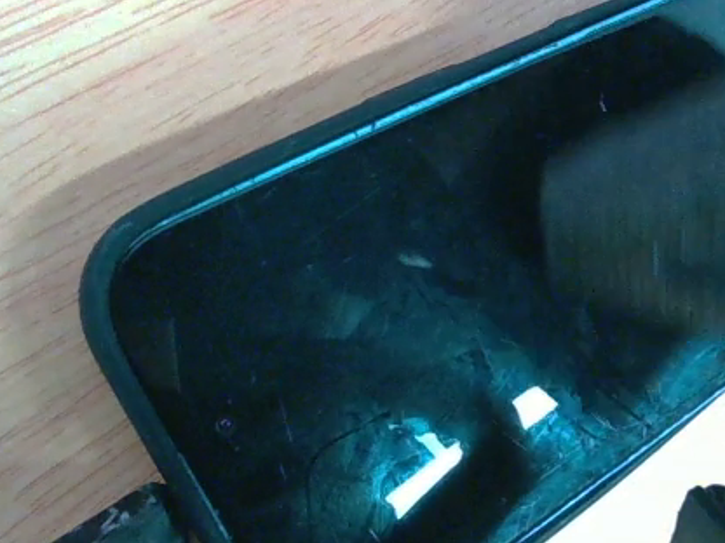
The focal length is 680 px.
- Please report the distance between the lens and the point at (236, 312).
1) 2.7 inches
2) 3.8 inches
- 2)
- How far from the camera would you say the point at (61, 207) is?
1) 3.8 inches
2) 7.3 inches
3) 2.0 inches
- 1)
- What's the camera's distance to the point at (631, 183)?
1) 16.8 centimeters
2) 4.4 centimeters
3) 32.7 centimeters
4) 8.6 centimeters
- 4)
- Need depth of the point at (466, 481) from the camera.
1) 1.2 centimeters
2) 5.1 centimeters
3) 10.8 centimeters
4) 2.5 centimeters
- 3)
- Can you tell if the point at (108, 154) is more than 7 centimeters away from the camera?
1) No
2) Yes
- 2)
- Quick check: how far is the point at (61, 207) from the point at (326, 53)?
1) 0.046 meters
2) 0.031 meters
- 1)
